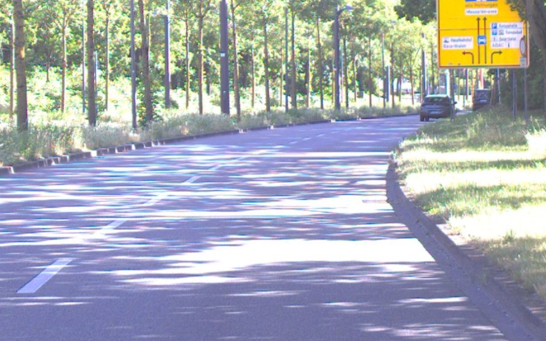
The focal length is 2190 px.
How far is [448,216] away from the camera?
22569mm

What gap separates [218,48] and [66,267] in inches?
2403

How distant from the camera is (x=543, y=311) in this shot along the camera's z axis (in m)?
13.4

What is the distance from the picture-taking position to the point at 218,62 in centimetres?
7846

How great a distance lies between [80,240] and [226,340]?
820 centimetres

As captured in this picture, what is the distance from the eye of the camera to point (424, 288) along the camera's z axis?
15970 millimetres

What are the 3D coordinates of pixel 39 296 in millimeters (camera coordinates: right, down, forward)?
(-1631, 874, 15277)

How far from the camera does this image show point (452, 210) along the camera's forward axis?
23.2 meters

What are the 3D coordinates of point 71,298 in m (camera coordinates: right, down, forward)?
(-1.40, 0.89, 15.23)

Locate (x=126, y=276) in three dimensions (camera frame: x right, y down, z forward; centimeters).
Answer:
(-113, 81, 1690)

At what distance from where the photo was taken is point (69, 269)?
57.7 feet

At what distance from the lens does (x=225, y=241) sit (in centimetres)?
2071

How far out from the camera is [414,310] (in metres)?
14.6

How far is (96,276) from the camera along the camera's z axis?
1686 cm
